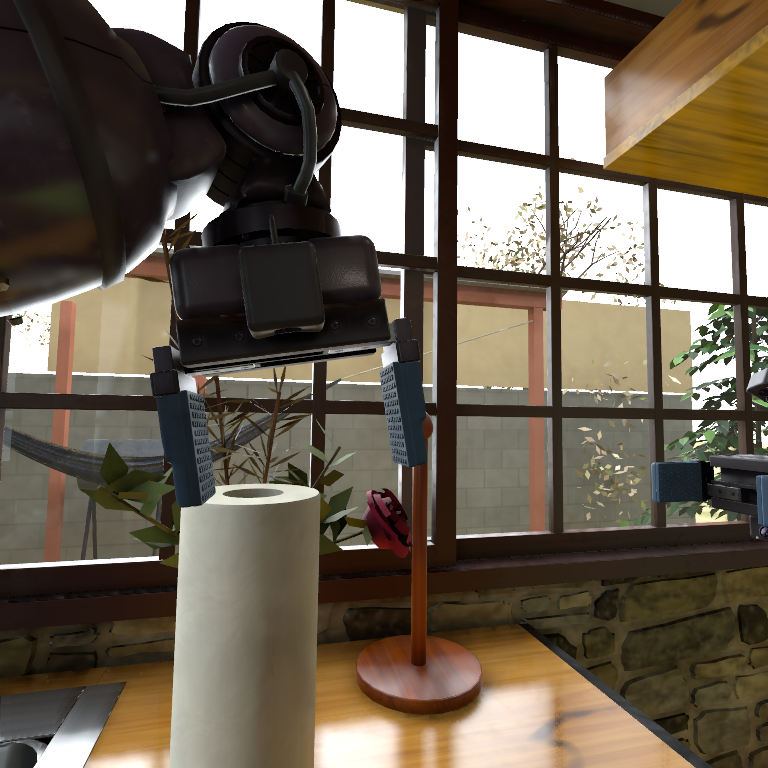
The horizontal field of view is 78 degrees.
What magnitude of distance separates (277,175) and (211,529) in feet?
0.675

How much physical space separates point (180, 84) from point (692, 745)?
47.71 inches

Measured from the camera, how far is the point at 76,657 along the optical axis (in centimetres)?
61.8

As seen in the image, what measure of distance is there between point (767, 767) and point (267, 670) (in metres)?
1.138

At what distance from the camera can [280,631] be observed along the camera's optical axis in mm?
291

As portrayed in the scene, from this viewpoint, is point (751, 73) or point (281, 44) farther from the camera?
point (751, 73)

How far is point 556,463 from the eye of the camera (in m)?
0.864

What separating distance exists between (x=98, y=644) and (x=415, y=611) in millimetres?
428

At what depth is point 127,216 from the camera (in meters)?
0.177

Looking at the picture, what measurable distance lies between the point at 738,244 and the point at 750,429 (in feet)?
1.301

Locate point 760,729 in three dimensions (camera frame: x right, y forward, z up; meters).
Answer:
(0.713, 0.889, -0.654)

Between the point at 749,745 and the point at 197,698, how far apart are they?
3.677ft

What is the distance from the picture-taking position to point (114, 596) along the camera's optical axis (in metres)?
0.627

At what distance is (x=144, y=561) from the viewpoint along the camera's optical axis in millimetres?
654

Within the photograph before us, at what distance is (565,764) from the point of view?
1.501 feet

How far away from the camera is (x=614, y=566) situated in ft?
2.703

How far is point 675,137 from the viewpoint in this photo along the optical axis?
770 mm

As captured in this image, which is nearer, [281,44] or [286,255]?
[286,255]

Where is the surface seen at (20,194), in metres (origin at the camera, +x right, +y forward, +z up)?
(-0.114, 0.148, 0.060)

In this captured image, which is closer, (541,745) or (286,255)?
(286,255)

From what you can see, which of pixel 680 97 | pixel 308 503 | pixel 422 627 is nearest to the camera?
pixel 308 503

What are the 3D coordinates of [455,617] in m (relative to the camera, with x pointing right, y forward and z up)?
(0.115, 0.753, -0.375)

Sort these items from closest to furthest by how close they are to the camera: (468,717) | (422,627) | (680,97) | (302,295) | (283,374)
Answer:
(302,295)
(283,374)
(468,717)
(422,627)
(680,97)
